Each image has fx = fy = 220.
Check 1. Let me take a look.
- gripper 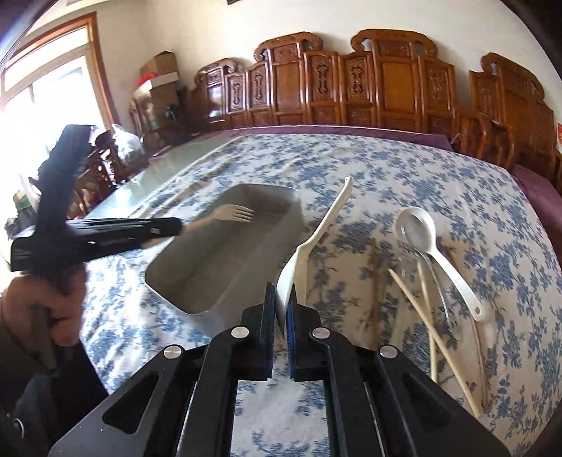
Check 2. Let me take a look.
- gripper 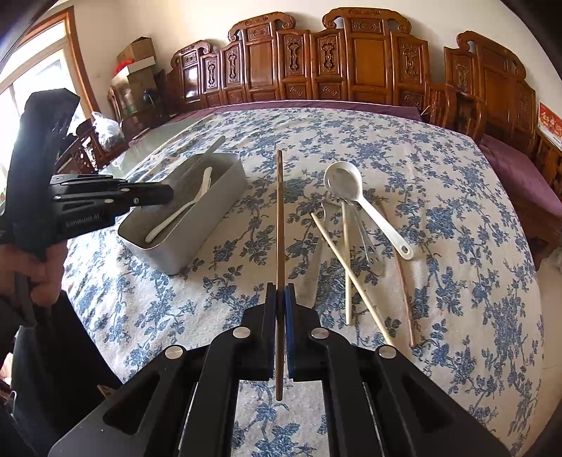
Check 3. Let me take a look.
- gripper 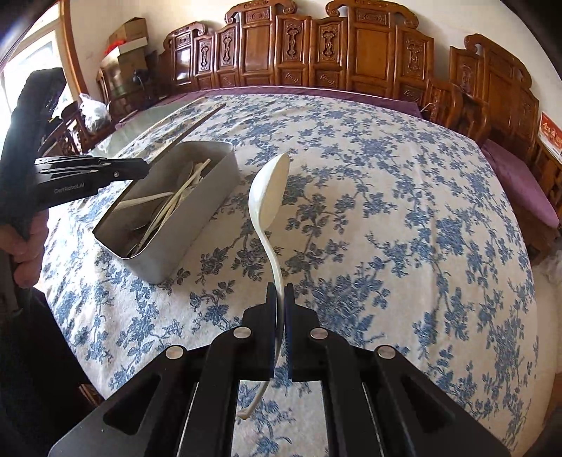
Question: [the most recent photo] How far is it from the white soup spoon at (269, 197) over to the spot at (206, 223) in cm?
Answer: Straight-line distance, the white soup spoon at (269, 197) to the spot at (206, 223): 15.0 cm.

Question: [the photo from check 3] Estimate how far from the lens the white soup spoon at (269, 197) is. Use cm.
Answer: The white soup spoon at (269, 197) sits 13.9 cm from the camera.

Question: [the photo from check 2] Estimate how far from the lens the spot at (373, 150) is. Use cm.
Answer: The spot at (373, 150) appears at a camera distance of 38.3 cm.

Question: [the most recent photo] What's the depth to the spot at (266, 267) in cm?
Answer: The camera is separated from the spot at (266, 267) by 21.8 cm.

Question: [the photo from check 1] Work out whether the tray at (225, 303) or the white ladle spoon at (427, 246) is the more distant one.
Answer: Of the tray at (225, 303) and the white ladle spoon at (427, 246), the more remote from the camera is the white ladle spoon.

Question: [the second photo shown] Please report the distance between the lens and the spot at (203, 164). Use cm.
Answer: Measured from the camera, the spot at (203, 164) is 37.3 cm away.

